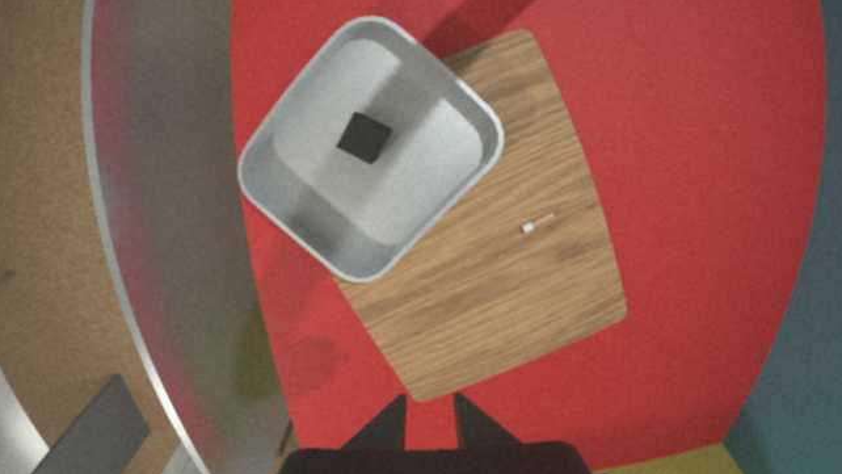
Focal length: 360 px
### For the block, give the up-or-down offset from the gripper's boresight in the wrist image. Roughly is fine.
6 inches up.

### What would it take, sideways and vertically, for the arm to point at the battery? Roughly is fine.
Slide 6 inches to the right and 2 inches up.

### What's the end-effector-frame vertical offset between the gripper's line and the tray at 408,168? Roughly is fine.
It's 5 inches up.

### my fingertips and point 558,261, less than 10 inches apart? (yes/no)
no

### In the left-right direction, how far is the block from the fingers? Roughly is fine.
Roughly 3 inches to the left.

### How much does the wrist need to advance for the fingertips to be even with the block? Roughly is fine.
Approx. 10 inches.

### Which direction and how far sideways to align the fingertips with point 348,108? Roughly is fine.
Approximately 4 inches to the left.

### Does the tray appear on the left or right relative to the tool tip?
Left, as far as I can tell.

